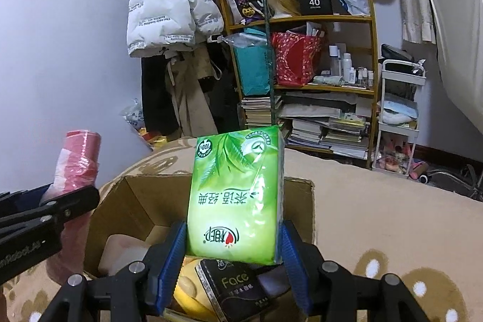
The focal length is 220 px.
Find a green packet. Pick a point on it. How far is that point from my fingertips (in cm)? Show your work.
Where the fingertips would meet: at (235, 229), depth ≈ 12.9 cm
Green packet: at (237, 187), depth ≈ 11.2 cm
Ahead = object depth - fingertip depth = 11.2 - 12.9 = -1.7 cm
Right of the fingertips ≈ 0.1 cm
Down from the fingertips ≈ -2.7 cm
Total distance = √(ahead² + right² + down²) = √((-1.7)² + 0.1² + (-2.7)²) = 3.2 cm
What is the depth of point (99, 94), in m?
0.992
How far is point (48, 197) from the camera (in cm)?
12.9
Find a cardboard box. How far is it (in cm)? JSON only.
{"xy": [140, 206], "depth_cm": 30.0}
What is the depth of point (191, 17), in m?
0.733
